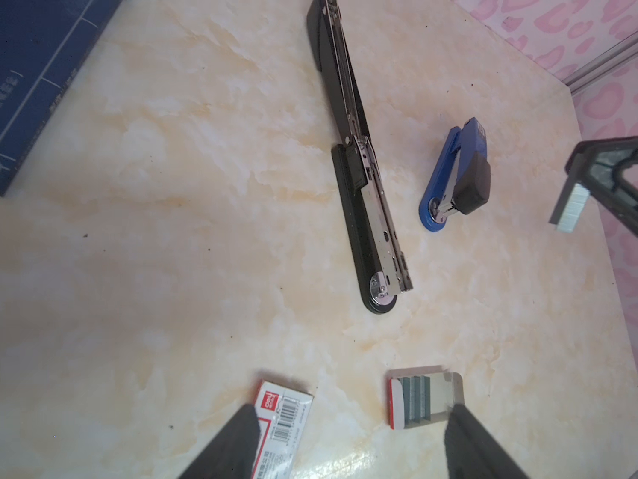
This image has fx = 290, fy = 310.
Question: For the red-and-white box at 281,423 to reach the smaller blue stapler at 457,178, which depth direction relative to the camera is needed: farther or closer?
Answer: farther

Question: Quick one: left or right to back the gripper off from the open cardboard tray at 417,396?
Answer: left

Question: is the robot's gripper to the right of the smaller blue stapler at 457,178? (Y/N)
Answer: N

Question: Would a person carrying the open cardboard tray at 417,396 over to the red-and-white box at 281,423 have to move it toward the right or the left side of the photo?
Answer: left

Question: i'm wondering: would 8.2 cm forward take the fingertips past the open cardboard tray at 417,396? (Y/N)
Answer: N

Question: Using the smaller blue stapler at 457,178 as the origin, is the open cardboard tray at 417,396 up or down along the image's vertical axis?
Answer: down

Question: Given the red-and-white box at 281,423, is the smaller blue stapler at 457,178 down or up from it in the picture?
Answer: up

